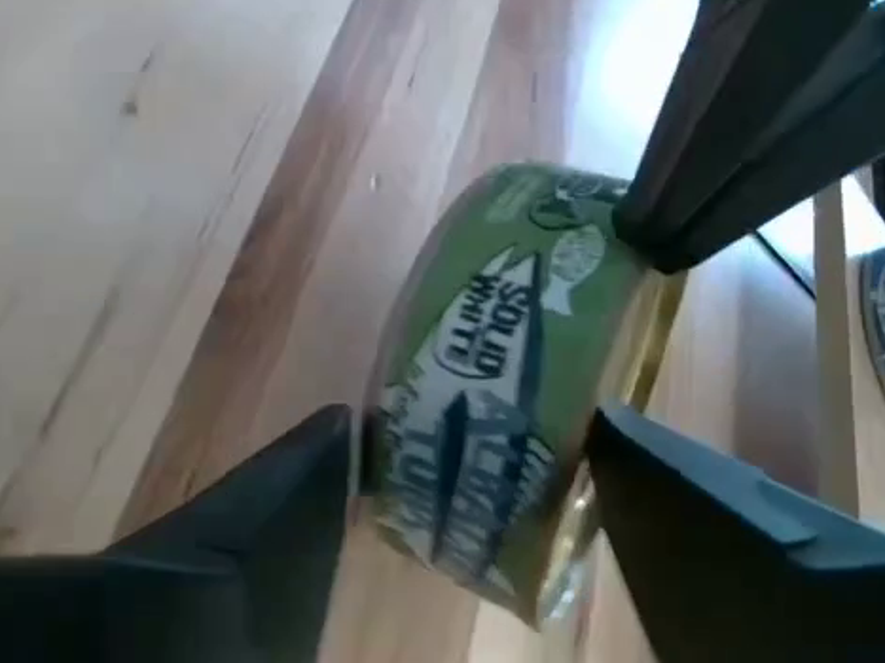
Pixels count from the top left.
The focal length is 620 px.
What width must the gripper clear to close on the green-labelled albacore tuna tin at (527, 277)?
a) 34 millimeters b) 70 millimeters
a)
Let me know the length of the green-labelled albacore tuna tin at (527, 277).
a) 132 millimeters b) 68 millimeters
b)
Give the depth of the green-labelled albacore tuna tin at (527, 277) relative to the camera.
a) 50 millimeters b) 28 millimeters c) 89 millimeters d) 16 millimeters
c)
